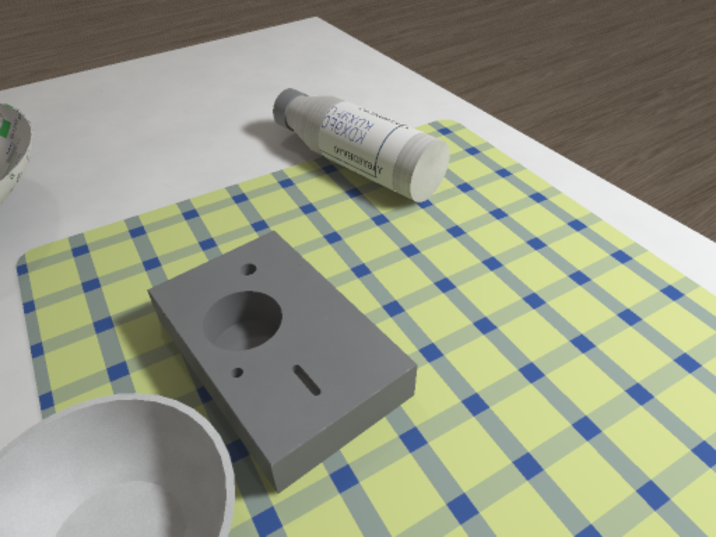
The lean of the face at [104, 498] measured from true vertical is 89°.
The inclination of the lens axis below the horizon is 44°.
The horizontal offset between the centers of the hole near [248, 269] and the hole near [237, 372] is 6.6cm.
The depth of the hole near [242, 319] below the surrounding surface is 2.2cm.
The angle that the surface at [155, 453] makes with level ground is 46°.
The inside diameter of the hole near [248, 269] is 0.9cm.
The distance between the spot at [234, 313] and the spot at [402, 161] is 14.4cm.
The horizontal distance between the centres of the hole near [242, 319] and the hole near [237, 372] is 3.1cm.
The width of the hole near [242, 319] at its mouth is 3.8cm.
